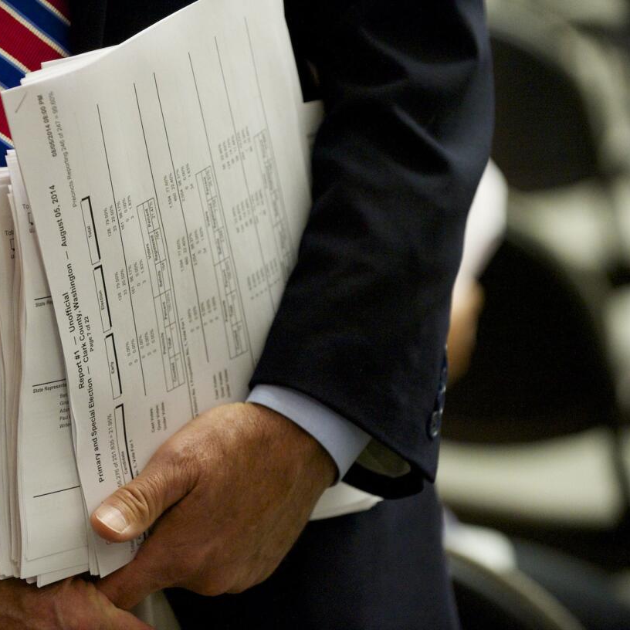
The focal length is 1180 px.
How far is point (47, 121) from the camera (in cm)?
58.7
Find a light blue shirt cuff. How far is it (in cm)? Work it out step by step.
Position in the image: (316, 423)
Endpoints: (258, 385), (360, 452)
Span in pixels = √((360 − 258)² + (452 − 385)²) = 122 px
Physical span ≈ 7.1 cm
Depth = focal length × physical span ÷ span in pixels = 1180 × 7.1 ÷ 122 = 68.7 cm
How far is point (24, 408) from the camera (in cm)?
61.6
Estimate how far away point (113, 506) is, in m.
0.62
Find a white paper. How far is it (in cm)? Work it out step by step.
Position in the image: (45, 419)
Endpoints: (11, 155), (56, 570)
Span in pixels = √((56 − 11)² + (570 − 155)²) = 417 px
Physical span ≈ 21.9 cm
Depth = focal length × physical span ÷ span in pixels = 1180 × 21.9 ÷ 417 = 62.0 cm
